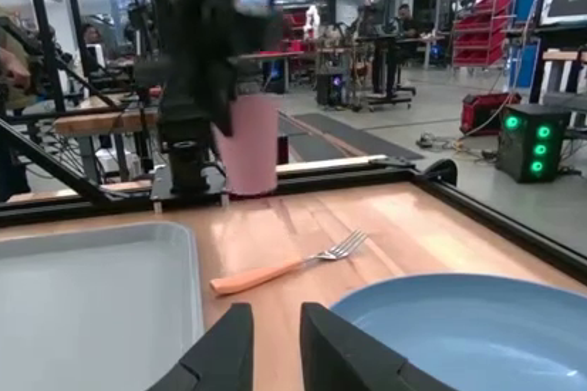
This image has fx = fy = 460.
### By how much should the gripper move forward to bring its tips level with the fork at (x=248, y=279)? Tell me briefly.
About 335 mm.

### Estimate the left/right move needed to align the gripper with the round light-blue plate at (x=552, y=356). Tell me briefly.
Maybe 214 mm to the right.

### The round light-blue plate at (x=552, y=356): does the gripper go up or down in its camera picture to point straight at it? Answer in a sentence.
The answer is down.

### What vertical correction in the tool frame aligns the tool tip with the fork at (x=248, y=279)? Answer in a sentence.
The up/down offset of the fork at (x=248, y=279) from the tool axis, in the gripper's own frame, is 136 mm down.

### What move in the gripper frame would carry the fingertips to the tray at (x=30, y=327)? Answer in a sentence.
The fingertips will meet the tray at (x=30, y=327) after a gripper-frame move of 209 mm to the left, 166 mm down and 287 mm forward.

